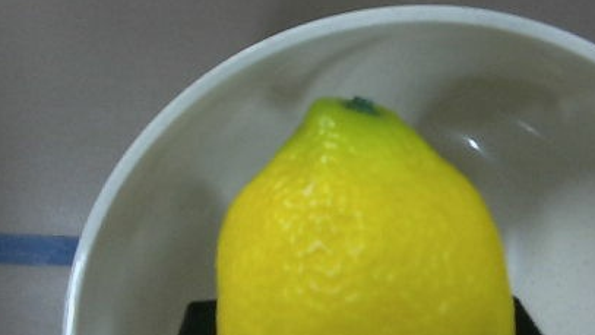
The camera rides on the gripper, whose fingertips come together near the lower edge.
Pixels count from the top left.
The lemon has a depth from the camera of 13.5 cm.
In its own frame, the gripper should go toward the lemon by 0.1 cm right and 1.8 cm up.
